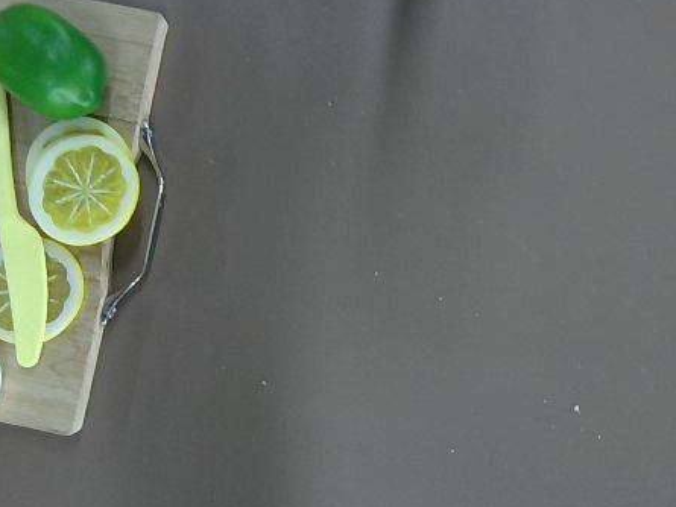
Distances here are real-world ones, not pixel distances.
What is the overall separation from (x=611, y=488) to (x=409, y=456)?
114 millimetres

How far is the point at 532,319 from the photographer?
40.0 centimetres

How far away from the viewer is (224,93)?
40.3 cm

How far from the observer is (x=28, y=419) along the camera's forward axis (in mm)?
383

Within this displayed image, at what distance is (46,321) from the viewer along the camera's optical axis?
0.379 meters

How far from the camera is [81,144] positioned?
37.2cm

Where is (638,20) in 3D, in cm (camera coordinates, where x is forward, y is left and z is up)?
(40.5, -17.6, 13.7)

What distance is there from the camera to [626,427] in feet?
1.307

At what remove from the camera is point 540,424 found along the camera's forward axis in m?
0.398

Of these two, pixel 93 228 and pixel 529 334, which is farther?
pixel 529 334

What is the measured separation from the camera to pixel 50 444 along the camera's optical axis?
0.397 meters

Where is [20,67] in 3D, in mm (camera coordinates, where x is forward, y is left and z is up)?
(346, 158, 93)

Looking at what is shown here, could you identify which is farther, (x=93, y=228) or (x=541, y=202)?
(x=541, y=202)

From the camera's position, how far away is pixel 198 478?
39.7cm

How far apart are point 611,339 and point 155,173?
0.903 feet

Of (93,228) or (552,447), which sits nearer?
(93,228)

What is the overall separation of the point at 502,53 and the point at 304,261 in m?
0.167

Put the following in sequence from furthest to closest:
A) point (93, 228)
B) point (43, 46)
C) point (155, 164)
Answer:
point (155, 164), point (93, 228), point (43, 46)

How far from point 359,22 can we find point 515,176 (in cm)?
12.8

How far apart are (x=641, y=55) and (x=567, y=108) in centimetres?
5.4

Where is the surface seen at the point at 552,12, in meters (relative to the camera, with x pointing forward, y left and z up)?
(0.405, -0.125, 0.141)

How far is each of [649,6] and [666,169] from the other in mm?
96

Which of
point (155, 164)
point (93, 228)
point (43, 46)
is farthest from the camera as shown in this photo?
point (155, 164)
